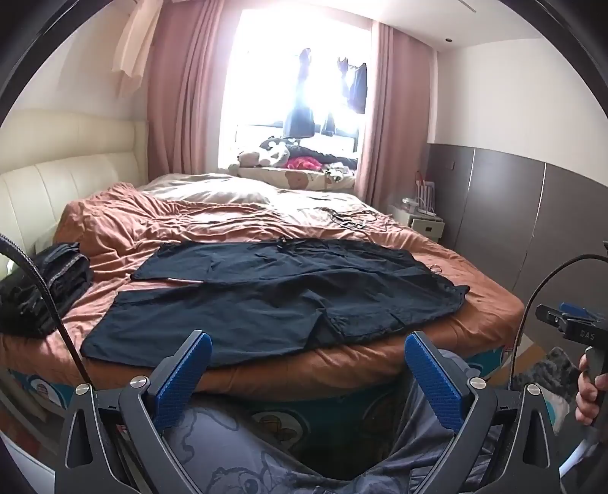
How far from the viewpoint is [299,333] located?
0.40 metres

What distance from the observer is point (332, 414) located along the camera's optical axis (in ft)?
1.29

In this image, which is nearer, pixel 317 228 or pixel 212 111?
pixel 317 228

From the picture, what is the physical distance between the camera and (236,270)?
0.62m

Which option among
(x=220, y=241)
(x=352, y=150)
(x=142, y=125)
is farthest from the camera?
(x=352, y=150)

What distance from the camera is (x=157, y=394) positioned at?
6.2cm

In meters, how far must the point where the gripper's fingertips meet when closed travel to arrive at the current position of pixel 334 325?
0.30

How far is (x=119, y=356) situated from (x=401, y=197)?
2239 mm

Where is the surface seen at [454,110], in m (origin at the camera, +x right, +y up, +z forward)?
(1.391, 1.412, 1.487)

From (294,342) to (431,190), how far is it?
2071 millimetres

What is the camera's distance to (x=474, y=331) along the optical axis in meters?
0.45

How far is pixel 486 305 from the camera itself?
0.56m

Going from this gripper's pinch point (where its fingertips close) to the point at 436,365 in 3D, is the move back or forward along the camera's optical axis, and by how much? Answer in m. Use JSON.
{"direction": "back", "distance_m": 0.053}

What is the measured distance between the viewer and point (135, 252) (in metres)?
0.65

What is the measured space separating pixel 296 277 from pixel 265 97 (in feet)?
6.88

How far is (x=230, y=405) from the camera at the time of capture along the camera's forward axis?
1.002ft

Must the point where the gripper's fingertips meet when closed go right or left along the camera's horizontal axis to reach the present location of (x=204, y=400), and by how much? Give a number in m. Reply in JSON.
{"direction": "left", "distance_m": 0.153}

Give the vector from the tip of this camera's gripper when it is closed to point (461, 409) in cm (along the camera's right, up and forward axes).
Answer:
(5.5, -1.6, -7.5)

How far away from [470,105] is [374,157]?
3.579 ft

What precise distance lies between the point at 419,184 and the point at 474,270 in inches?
53.77

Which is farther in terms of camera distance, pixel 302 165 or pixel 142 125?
pixel 302 165

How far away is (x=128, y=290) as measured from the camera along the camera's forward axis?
44.9 centimetres

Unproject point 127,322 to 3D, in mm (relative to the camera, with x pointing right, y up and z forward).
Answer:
(-354, -119, 356)

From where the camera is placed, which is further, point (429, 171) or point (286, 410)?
point (429, 171)

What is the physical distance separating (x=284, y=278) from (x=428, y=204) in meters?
1.85

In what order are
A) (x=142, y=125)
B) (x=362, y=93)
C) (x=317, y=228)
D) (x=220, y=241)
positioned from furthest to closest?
(x=362, y=93), (x=142, y=125), (x=317, y=228), (x=220, y=241)

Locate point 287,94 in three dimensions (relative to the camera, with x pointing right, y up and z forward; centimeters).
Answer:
(-17.0, 164.9, 184.4)
